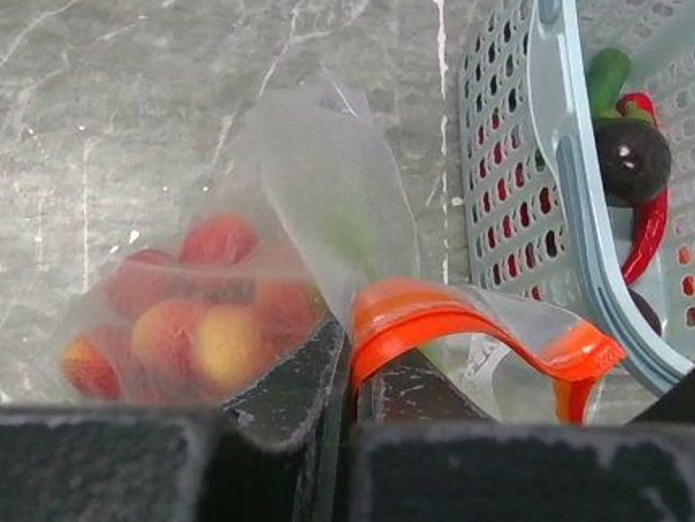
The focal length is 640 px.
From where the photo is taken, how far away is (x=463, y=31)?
0.460m

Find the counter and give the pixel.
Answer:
(89,31)

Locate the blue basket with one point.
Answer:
(526, 31)

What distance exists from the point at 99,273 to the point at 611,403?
33.2 centimetres

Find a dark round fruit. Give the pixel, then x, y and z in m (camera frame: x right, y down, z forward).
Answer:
(634, 159), at (0.183, -0.065, 0.387)

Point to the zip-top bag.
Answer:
(315, 186)

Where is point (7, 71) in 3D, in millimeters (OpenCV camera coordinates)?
(-196, -110, 373)

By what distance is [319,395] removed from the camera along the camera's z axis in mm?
96

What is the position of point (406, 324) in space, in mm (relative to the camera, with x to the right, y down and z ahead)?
(12, 13, 129)

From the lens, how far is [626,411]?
41.9 centimetres

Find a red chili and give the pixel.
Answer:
[652, 225]

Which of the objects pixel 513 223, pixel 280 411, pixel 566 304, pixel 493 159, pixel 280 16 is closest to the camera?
pixel 280 411

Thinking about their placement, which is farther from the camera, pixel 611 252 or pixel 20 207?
pixel 20 207

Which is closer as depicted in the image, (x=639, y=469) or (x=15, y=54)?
(x=639, y=469)

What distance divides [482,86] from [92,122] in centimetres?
23.5

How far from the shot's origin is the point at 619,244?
44.1cm

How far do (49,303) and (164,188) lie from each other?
0.289ft

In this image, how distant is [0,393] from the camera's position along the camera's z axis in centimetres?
33.7

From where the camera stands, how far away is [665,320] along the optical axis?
0.440 meters

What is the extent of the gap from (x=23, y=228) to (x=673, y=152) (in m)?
0.427

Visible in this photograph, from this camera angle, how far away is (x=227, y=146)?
39.5 centimetres

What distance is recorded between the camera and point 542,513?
32 millimetres
